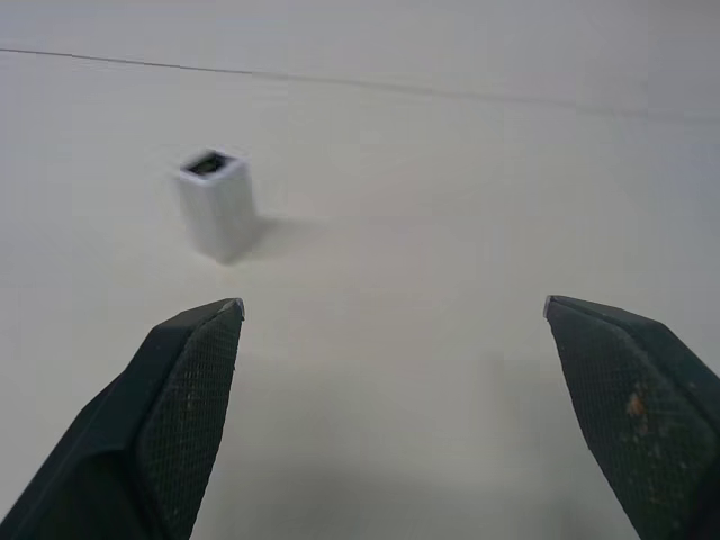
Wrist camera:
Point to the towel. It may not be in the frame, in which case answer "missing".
missing

